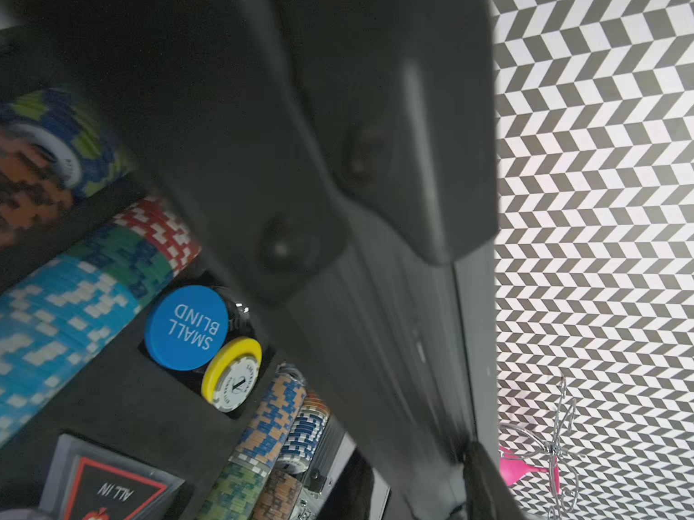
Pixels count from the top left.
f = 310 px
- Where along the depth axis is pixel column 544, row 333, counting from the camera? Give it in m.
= 0.498
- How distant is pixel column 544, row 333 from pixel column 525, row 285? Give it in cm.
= 10.2
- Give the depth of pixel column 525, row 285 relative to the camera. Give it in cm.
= 47.1
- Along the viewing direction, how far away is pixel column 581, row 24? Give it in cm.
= 29.5
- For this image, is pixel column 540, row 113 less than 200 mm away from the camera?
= No.
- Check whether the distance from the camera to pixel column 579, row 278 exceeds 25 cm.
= Yes.
